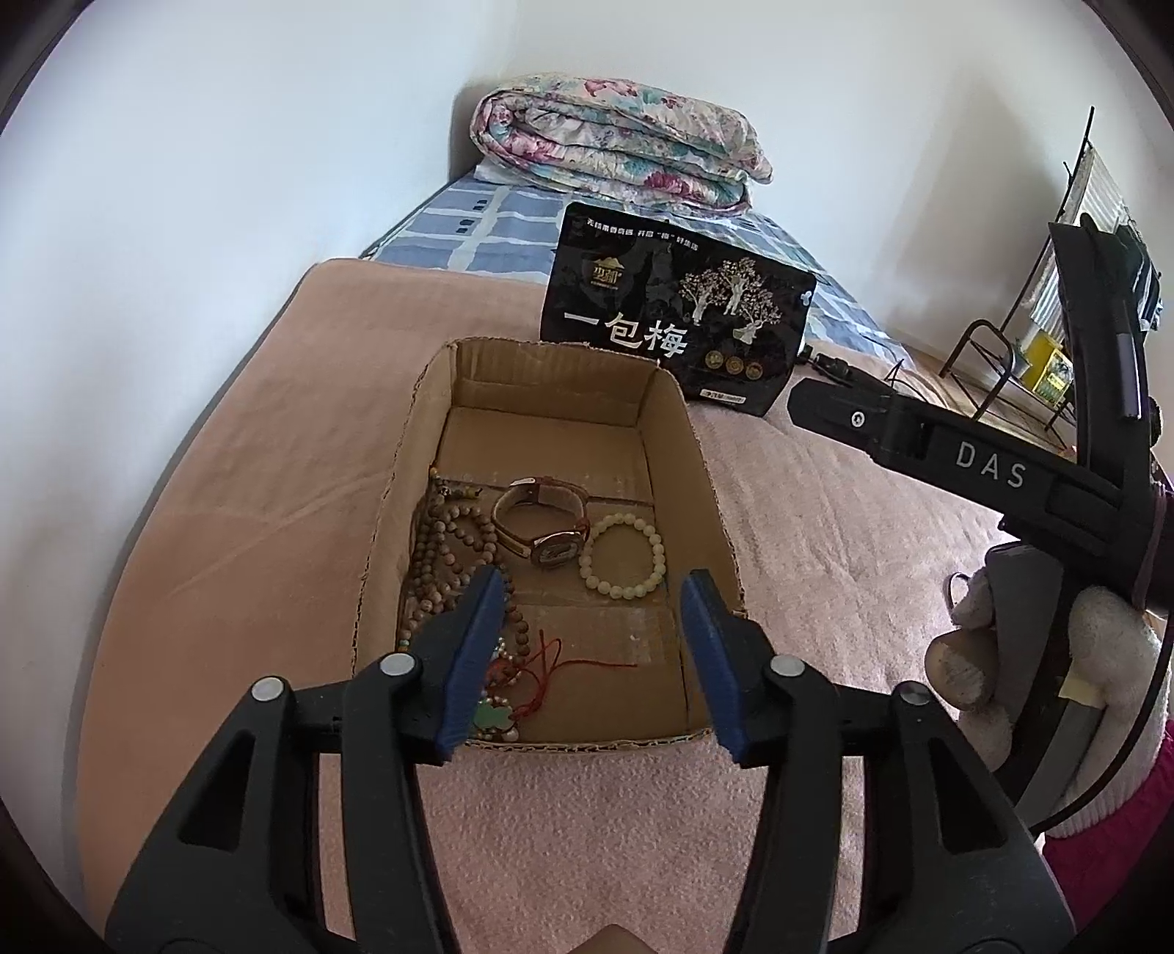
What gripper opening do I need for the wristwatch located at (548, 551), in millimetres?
Around 61 millimetres across.
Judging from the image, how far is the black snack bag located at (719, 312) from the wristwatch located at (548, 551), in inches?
10.3 inches or so.
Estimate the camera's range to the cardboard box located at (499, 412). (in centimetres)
Roughly 34.8 centimetres.
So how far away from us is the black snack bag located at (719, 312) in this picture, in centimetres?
The black snack bag located at (719, 312) sits about 37.7 centimetres away.
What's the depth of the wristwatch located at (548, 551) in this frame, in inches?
10.1 inches from the camera.
